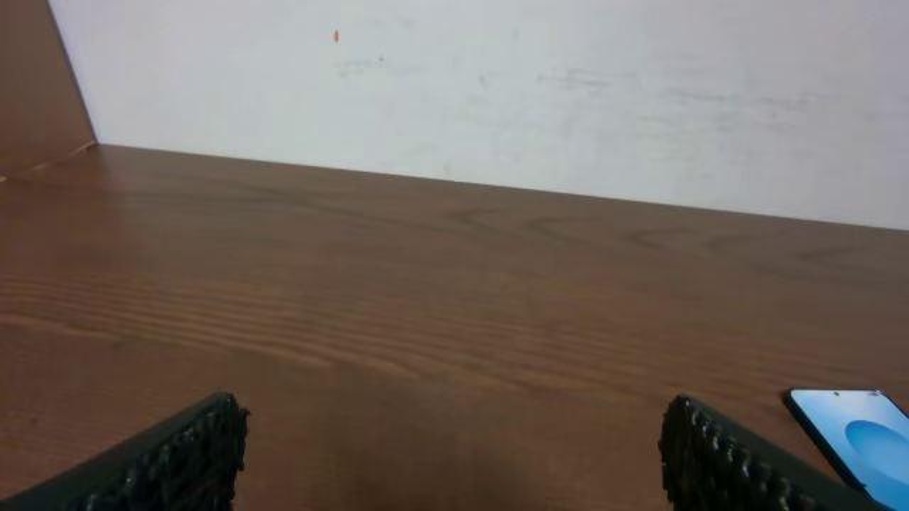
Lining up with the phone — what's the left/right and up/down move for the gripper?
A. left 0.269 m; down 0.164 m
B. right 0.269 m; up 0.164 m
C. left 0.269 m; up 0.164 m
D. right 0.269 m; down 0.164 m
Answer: D.
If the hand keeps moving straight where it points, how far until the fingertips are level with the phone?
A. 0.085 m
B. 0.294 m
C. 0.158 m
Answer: C.
